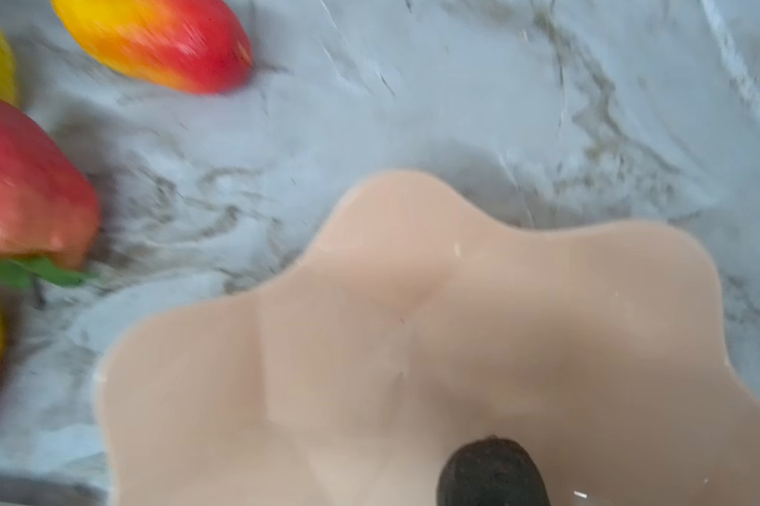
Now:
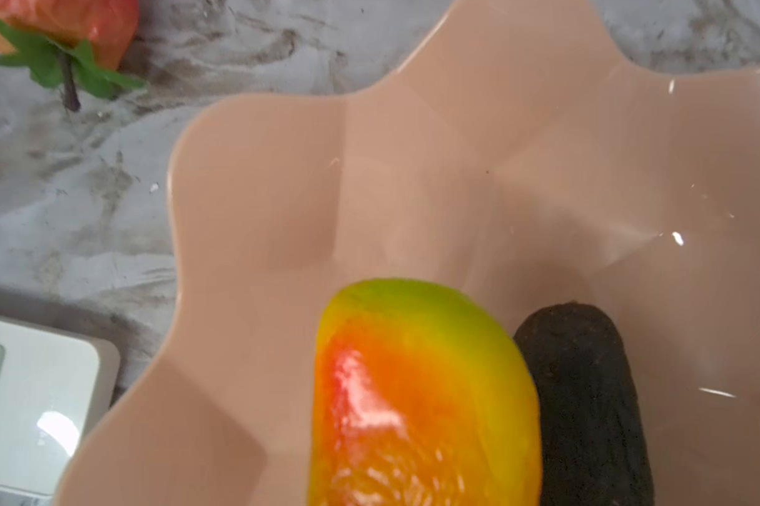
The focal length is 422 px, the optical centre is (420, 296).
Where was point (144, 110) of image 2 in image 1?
[106, 291]
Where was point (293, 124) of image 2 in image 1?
[209, 325]
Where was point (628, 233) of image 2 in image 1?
[540, 362]
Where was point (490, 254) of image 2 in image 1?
[418, 391]
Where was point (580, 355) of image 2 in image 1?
[493, 499]
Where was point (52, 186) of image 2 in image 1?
[25, 369]
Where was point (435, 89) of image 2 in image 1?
[336, 272]
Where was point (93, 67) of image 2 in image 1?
[56, 272]
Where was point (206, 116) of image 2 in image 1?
[126, 339]
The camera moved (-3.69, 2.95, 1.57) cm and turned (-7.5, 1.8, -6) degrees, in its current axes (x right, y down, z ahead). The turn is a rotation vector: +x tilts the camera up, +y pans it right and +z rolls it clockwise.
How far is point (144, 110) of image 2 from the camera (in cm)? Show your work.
Match in image 1: (106, 291)
Lens distortion: small, but non-square pixels can throw off triangulation
Depth by eye ≈ 17.6 cm
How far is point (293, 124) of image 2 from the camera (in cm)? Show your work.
Match in image 1: (209, 325)
Lens distortion: small, but non-square pixels can throw off triangulation
Depth by eye ≈ 12.0 cm
